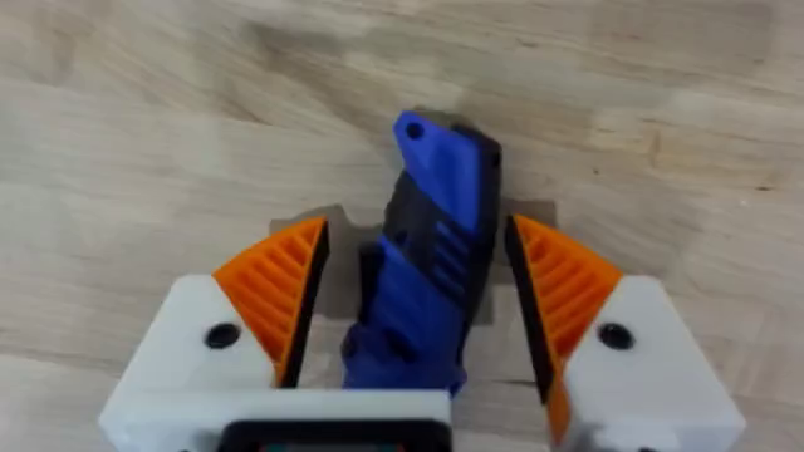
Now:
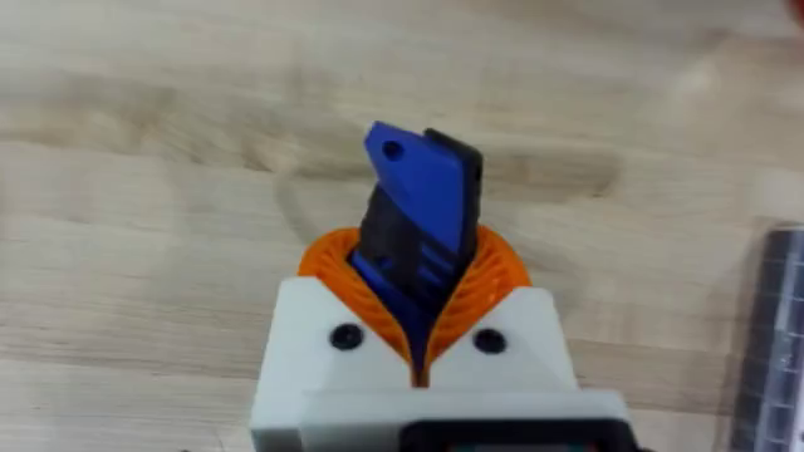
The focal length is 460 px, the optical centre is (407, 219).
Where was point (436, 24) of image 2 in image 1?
out of view
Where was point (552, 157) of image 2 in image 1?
[703, 123]
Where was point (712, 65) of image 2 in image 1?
out of view
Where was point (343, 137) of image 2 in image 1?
[373, 75]
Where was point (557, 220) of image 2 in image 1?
[691, 221]
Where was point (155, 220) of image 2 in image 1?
[107, 186]
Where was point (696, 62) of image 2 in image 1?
out of view
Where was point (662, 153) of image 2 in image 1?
out of view
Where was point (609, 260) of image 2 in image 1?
[761, 285]
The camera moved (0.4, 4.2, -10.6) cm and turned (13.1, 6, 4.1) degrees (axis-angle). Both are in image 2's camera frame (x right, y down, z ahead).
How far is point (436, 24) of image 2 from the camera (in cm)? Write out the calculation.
In image 1: out of view, so can't triangulate
Estimated depth ≈ 32.0 cm
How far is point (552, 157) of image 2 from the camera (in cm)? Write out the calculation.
In image 1: (703, 123)
Lens distortion: small
Corrected for the turn = (703, 123) rotated by (-13.1, -6, -4.1) degrees = (630, 214)
Shift in x = 630 - 552 = 78 px
Pixels from centre = 630 - 407 = 223 px
Depth = (focal length * move right - pixels from centre * move ahead) / shift = (460 * 0.4 - 223 * (-10.6)) / 78 = (184 - (-2363.8)) / 78 = 2547.8 / 78 = 32.7 cm
